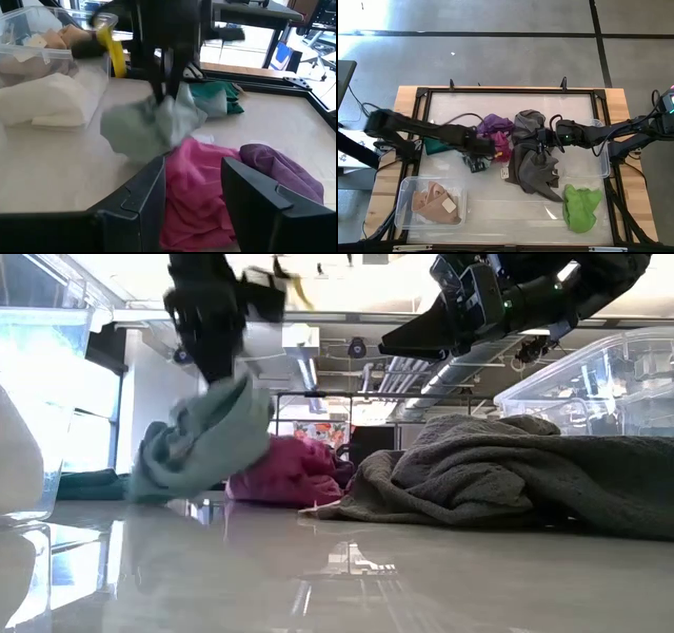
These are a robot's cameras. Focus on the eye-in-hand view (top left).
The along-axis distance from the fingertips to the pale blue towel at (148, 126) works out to 15.6 centimetres.
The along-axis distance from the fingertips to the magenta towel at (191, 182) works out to 11.4 centimetres.
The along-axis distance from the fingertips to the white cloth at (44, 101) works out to 25.7 centimetres.
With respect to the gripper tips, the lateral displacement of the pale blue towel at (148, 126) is 4.1 centimetres left.
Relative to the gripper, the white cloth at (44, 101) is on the left.
